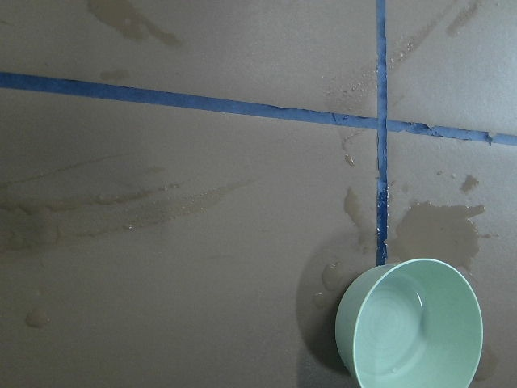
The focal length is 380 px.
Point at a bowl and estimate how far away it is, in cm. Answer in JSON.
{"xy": [409, 322], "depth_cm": 32.3}
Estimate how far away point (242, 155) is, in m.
0.28
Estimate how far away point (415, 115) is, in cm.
34.0
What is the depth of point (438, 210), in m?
0.34
